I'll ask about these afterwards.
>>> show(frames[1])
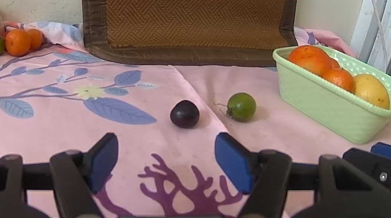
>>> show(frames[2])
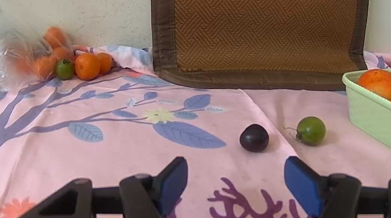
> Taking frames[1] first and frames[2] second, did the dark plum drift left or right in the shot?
right
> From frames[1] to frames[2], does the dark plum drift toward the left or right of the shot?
right
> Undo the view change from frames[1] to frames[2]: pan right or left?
right
